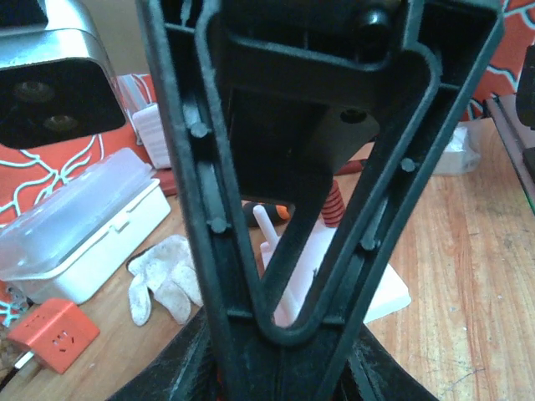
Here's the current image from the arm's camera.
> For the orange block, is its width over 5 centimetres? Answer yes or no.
Yes
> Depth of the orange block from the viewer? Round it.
36 centimetres
